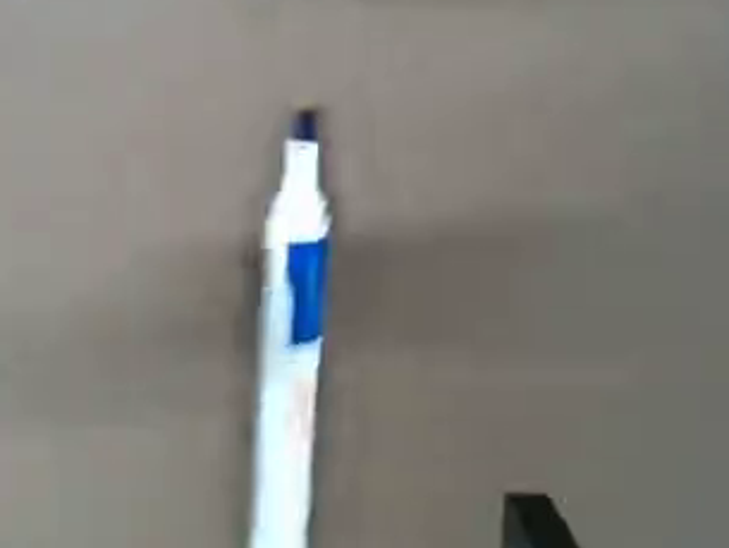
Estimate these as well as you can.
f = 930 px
The marker seen at column 288, row 360 lies at roughly 0.24 m from the camera.
The actual distance between the marker seen at column 288, row 360 and the point at column 297, row 65 is close to 0.07 m.
Of the point at column 297, row 65 and the point at column 634, row 527, the camera is farther from the point at column 634, row 527.
The point at column 524, row 125 and the point at column 51, row 479 are 0.16 m apart.
A straight line from the point at column 402, row 386 to the point at column 634, row 527 would be 0.08 m long.
Of the point at column 178, row 506 and the point at column 240, row 13, the lower depth value goes to the point at column 240, row 13.
From where the picture was taken, the point at column 524, row 125 is about 0.23 m away.
The real-world distance between the point at column 178, row 506 and the point at column 240, row 13 is approximately 0.14 m.
